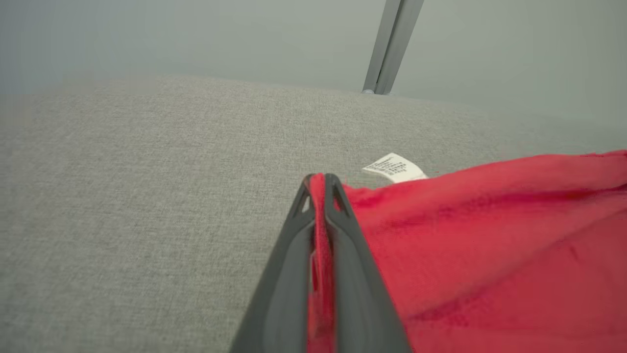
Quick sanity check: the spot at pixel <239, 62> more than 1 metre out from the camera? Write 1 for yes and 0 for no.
0
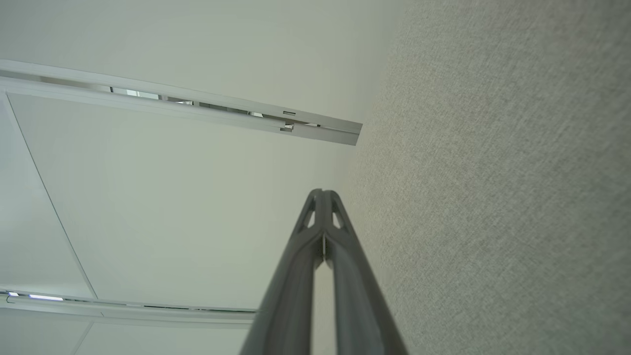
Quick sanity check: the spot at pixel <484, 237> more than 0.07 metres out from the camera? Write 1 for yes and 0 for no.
1
